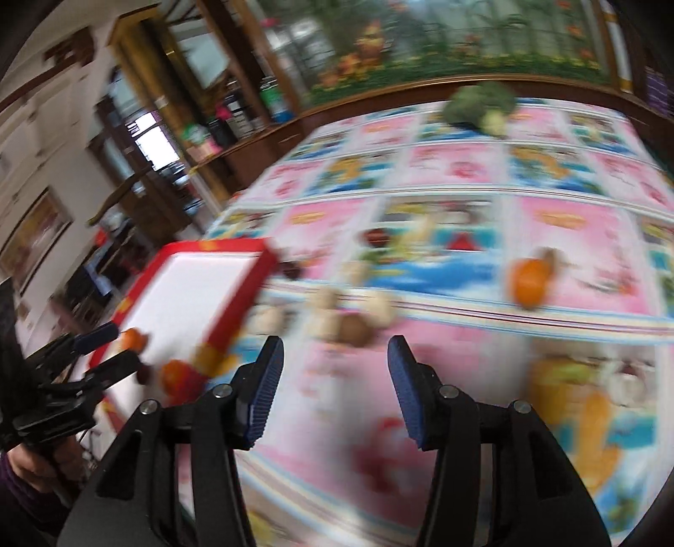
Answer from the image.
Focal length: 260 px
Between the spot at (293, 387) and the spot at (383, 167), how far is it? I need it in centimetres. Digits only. 29
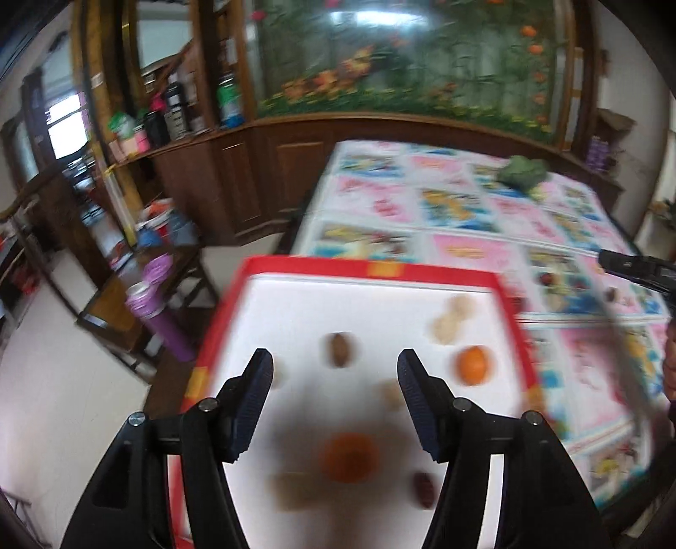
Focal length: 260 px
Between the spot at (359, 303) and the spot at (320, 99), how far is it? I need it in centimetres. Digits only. 121
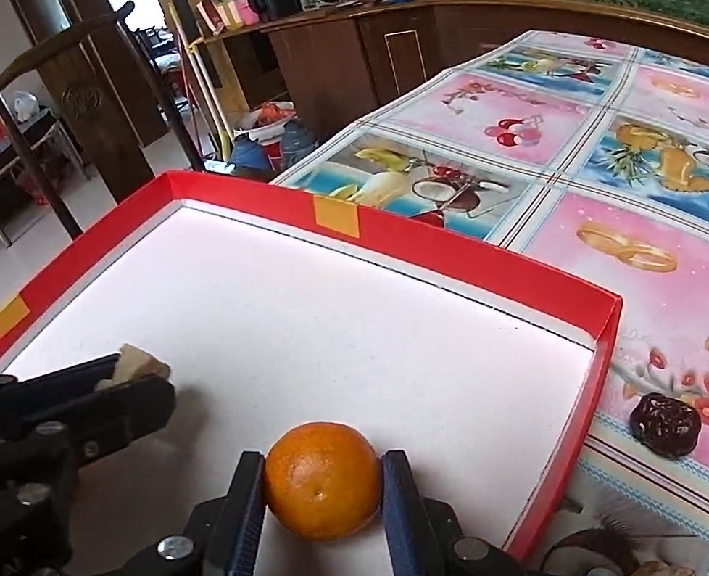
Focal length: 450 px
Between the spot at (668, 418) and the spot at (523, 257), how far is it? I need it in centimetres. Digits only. 7
